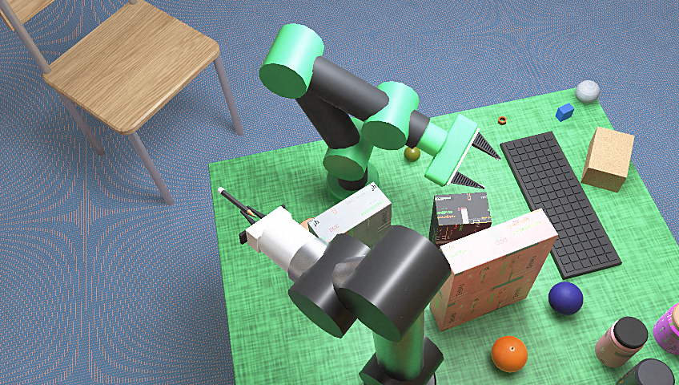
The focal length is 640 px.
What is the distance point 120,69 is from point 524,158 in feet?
4.253

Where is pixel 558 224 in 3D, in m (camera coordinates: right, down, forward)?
(0.476, 0.070, 1.379)

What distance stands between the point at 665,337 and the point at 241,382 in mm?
824

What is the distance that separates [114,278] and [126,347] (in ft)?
0.830

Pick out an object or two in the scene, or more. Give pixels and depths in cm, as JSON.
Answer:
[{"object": "keyboard", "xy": [560, 204], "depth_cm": 140.8}, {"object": "box", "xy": [458, 216], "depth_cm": 121.7}]

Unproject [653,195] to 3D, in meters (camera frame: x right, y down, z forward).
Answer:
(1.089, 0.010, 2.201)

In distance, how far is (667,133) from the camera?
233.0 cm

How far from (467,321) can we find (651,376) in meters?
0.345

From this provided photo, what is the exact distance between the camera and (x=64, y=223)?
228.1 cm

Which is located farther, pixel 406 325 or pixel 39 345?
pixel 39 345

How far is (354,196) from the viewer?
1.238 m

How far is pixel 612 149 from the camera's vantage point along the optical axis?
4.642 ft

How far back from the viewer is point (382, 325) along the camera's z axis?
81.5cm

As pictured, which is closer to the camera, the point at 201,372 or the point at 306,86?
the point at 306,86

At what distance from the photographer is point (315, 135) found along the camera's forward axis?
241.9 centimetres

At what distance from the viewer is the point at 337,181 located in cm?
144.9

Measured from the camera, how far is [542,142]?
58.93 inches

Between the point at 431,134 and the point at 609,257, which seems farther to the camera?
the point at 609,257
